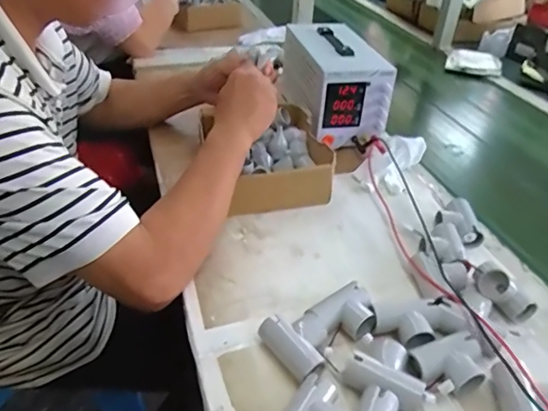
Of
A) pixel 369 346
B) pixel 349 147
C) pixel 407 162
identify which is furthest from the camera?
pixel 349 147

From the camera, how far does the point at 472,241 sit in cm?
65.8

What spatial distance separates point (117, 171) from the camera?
5.253 feet

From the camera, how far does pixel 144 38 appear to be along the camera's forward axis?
1221 millimetres

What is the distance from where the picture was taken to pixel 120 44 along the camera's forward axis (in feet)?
3.93

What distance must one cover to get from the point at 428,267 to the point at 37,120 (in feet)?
1.55

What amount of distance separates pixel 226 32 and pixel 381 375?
121.1 centimetres

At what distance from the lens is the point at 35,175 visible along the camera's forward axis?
480 mm

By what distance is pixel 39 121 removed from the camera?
49.3 cm

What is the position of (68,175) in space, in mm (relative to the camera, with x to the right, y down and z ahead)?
(-217, -31, 503)

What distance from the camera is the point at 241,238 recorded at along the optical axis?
660 millimetres

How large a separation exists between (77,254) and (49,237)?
32mm

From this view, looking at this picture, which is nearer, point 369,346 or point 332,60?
point 369,346

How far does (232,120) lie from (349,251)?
9.40 inches

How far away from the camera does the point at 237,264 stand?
62.0 cm

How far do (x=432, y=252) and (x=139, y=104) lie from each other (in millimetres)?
580

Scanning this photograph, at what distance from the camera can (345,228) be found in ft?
2.21

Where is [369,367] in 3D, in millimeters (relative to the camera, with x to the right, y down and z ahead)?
(93, 158, 465)

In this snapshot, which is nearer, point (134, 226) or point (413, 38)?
point (134, 226)

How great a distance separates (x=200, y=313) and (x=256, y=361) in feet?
0.29

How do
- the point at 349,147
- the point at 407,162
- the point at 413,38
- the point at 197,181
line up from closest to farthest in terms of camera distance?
the point at 197,181
the point at 407,162
the point at 349,147
the point at 413,38

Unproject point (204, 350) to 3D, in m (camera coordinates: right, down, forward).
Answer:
(-0.074, 0.156, 0.511)

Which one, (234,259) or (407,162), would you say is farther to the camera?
(407,162)
